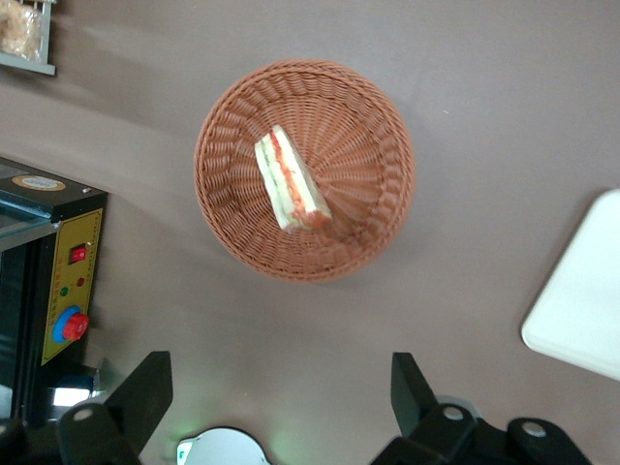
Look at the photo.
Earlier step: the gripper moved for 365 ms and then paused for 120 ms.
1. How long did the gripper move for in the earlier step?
365 ms
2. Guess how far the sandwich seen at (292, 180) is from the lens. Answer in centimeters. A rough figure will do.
46
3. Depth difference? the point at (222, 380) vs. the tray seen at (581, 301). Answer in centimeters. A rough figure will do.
10
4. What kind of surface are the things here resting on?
They are resting on a plain, smooth grey surface.
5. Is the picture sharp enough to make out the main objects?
Yes, it's reasonably sharp.
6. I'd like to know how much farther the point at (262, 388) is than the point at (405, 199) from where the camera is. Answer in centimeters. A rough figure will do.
16
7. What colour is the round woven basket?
The basket is a reddish brown.
